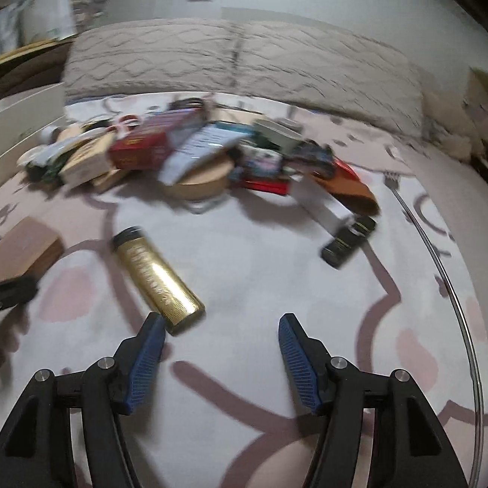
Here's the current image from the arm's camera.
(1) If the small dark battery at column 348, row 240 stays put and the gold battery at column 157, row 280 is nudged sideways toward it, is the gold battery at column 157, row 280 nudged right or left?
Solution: Right
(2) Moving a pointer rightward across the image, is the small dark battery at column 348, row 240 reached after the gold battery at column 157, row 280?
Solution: Yes
